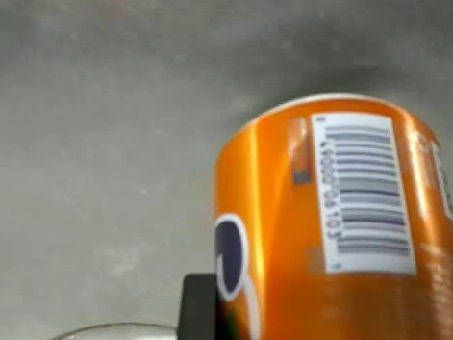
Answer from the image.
From the orange can at (343,288), how far is the barcode at (365,223) (m)?
About 0.015 m.
Does the barcode at (365,223) fit in 0.031 m of space side to side?
Yes.
distance camera the barcode at (365,223)
I need it in m.
About 0.141 m.
